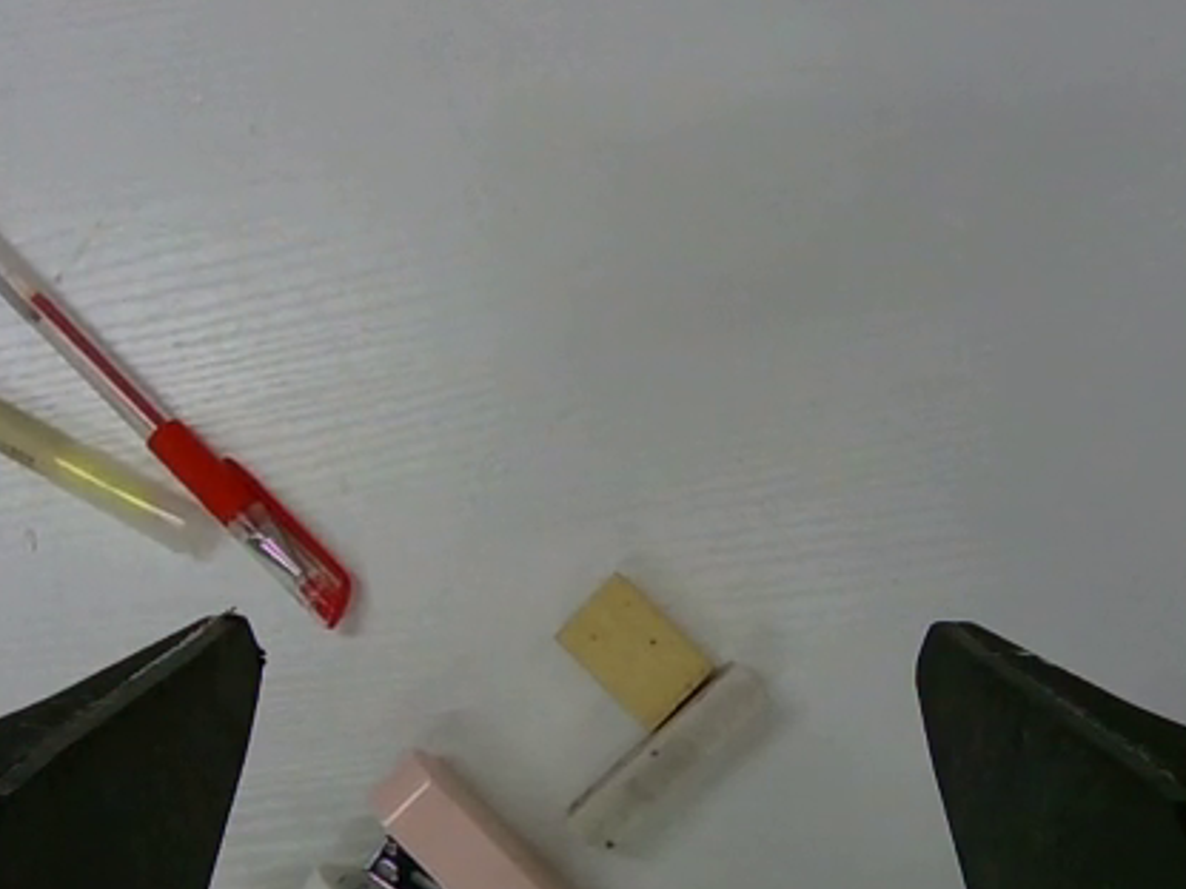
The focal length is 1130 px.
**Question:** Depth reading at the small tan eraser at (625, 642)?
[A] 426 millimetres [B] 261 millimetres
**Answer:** B

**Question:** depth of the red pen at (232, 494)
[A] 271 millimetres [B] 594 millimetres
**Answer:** A

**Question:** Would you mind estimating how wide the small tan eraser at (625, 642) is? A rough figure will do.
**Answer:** 21 millimetres

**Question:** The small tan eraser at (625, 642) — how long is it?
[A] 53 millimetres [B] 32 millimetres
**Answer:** B

